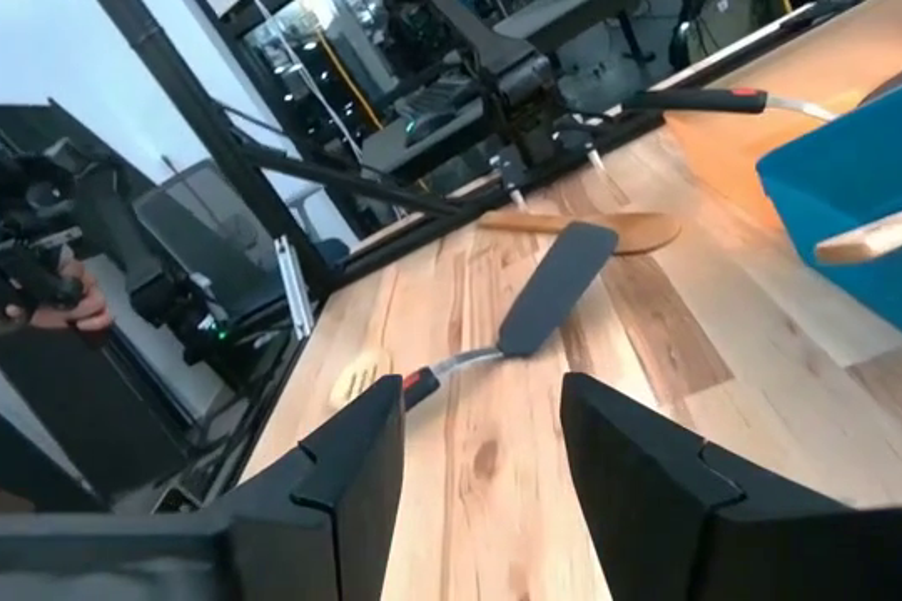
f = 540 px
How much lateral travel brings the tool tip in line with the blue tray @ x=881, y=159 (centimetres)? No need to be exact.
26 centimetres right, approximately.

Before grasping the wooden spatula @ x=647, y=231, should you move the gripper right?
Yes

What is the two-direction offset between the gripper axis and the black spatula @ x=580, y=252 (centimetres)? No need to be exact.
To line the gripper up with the black spatula @ x=580, y=252 in its own frame, it should move 10 centimetres right and 6 centimetres down.

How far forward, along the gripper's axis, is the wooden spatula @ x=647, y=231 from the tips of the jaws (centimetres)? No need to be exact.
Around 37 centimetres forward.

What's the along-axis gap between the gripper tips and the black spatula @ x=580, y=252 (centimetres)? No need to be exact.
About 32 centimetres along the axis.

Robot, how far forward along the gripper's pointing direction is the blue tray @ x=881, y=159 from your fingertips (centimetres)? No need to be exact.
25 centimetres ahead.

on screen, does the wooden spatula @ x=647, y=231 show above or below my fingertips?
In the camera image, the wooden spatula @ x=647, y=231 is above the fingertips.

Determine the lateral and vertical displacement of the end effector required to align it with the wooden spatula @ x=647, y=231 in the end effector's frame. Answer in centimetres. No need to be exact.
The gripper should go 17 centimetres right and 5 centimetres down.

